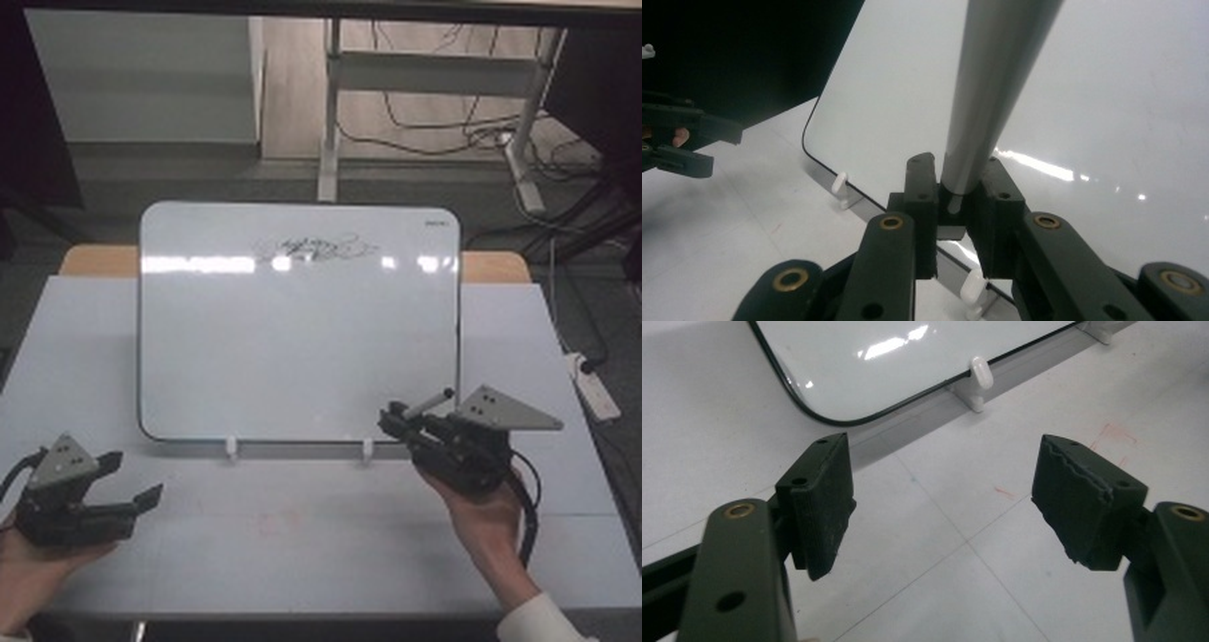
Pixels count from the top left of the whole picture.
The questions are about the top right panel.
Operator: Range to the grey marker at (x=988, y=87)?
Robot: 52 mm or so.
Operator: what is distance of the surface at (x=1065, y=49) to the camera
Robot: Roughly 194 mm.
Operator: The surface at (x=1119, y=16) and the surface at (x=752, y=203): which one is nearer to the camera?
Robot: The surface at (x=1119, y=16) is in front.
